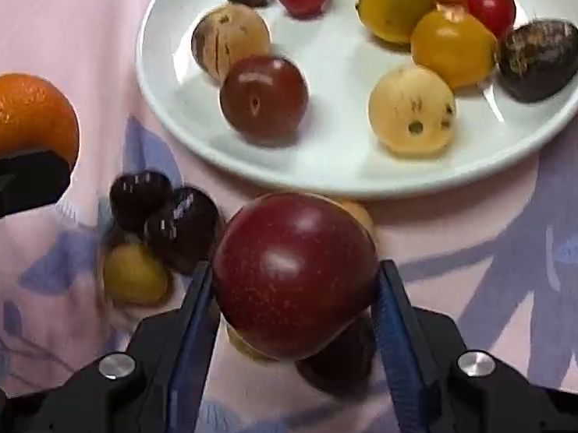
(1) In a NumPy image array indexed as img[row, col] with row 0 at the top, is the row index of the orange @ (17,121) larger than that of the dark red plum? Answer in JSON.
Solution: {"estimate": "no"}
(2) Does a band rising from the image's bottom edge touch the orange @ (17,121) before it touches the dark red plum? Answer in JSON.
Solution: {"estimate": "no"}
(3) If some code reports x(the dark red plum) > x(the orange @ (17,121)) for this photo, which way across the image, right or left, does its x-axis run? Answer in JSON.
Solution: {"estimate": "right"}
(4) If the gripper were directly over the dark red plum but should be over the orange @ (17,121), which way should it shift to correct the error, left or right? Answer in JSON.
Solution: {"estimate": "left"}
